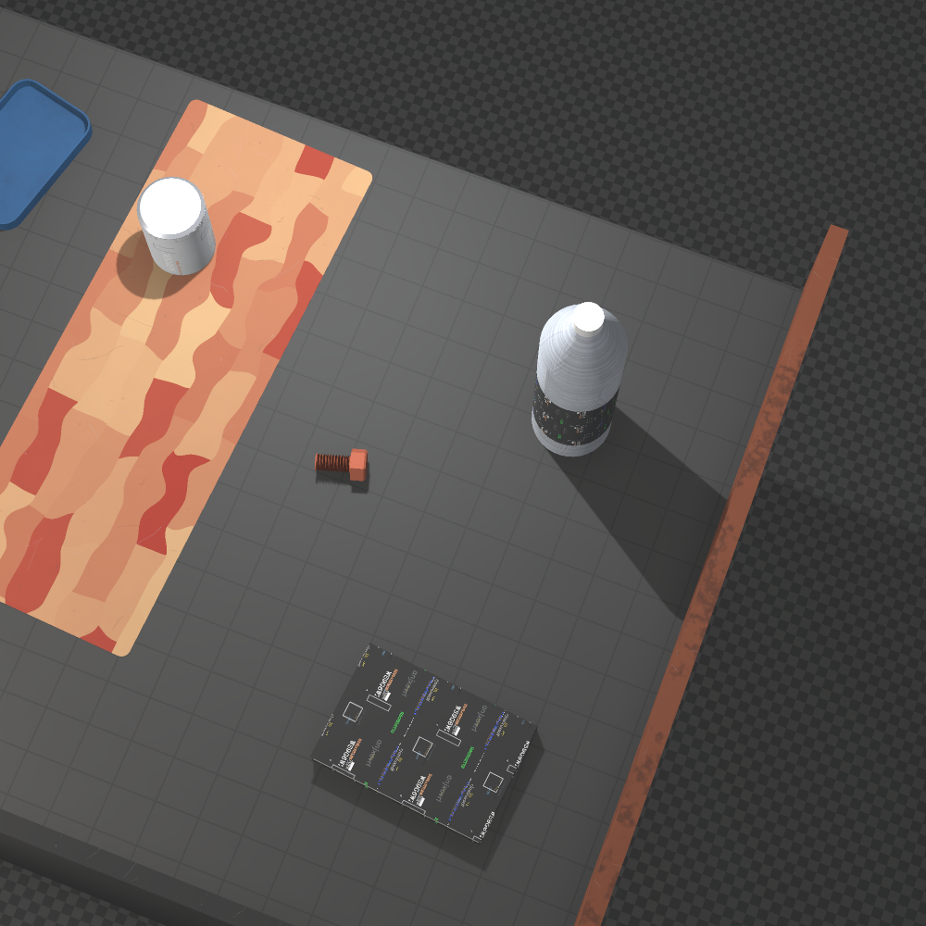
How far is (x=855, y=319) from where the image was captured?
3.214 metres

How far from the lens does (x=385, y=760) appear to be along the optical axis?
2129 millimetres

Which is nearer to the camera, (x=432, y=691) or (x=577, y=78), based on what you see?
(x=432, y=691)

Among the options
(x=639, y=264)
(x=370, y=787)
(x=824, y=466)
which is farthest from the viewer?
(x=824, y=466)

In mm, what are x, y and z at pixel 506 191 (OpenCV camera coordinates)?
(50, -311, 2343)

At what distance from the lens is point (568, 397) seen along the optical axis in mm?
2066

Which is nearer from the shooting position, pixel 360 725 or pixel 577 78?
pixel 360 725

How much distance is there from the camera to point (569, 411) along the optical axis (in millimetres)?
2105

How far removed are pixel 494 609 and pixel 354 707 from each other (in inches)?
7.29

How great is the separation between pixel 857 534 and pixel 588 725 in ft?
3.511

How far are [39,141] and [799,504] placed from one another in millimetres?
1333

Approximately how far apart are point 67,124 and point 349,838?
882 mm

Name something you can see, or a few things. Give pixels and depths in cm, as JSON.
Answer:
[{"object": "bolt", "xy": [344, 464], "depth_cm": 222.4}, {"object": "can", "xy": [176, 225], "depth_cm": 221.0}]

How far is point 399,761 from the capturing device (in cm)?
212.8

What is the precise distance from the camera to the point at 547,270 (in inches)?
91.11

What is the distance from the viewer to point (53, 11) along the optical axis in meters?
3.370

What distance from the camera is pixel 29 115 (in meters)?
2.367

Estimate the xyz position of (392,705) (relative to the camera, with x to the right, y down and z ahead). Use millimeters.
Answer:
(-74, 253, 2146)
